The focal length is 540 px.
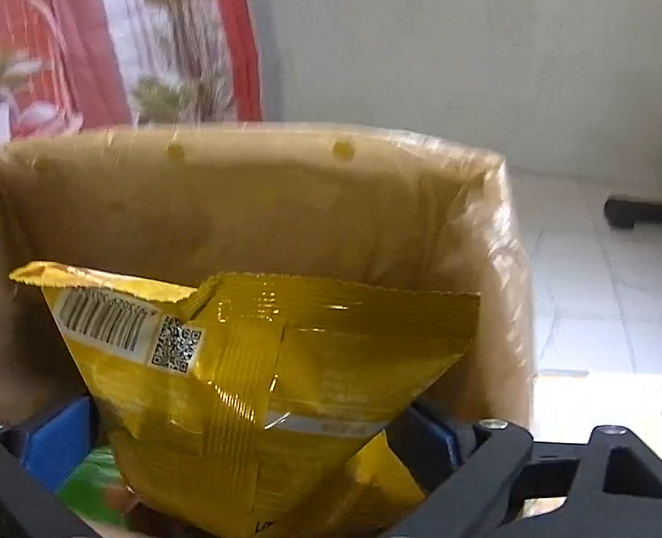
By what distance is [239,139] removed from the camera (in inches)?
10.11

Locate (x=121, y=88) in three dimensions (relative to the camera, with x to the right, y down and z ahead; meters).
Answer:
(-0.419, -0.372, 1.010)

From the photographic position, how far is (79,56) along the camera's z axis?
2.965 feet

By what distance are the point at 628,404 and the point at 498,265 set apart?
297 millimetres

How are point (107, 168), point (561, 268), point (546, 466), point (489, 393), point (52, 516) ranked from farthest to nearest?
point (561, 268) → point (107, 168) → point (489, 393) → point (546, 466) → point (52, 516)

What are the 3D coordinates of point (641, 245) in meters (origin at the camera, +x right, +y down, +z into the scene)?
(0.849, -0.058, 1.302)

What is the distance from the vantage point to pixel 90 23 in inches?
35.13

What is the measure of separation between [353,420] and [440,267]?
0.140m

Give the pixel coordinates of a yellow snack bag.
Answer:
[263, 361]

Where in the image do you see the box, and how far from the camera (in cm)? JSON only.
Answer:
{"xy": [242, 141], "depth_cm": 25.6}

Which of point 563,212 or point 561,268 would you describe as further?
point 563,212

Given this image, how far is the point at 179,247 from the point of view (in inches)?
11.50

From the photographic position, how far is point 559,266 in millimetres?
1264

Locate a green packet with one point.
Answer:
[90,482]

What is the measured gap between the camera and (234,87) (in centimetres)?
125.3

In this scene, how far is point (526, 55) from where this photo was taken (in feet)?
4.410

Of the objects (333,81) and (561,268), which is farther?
(333,81)

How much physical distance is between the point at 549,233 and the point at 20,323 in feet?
4.328

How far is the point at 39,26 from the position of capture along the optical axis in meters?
0.806

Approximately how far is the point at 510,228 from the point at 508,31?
1342 millimetres
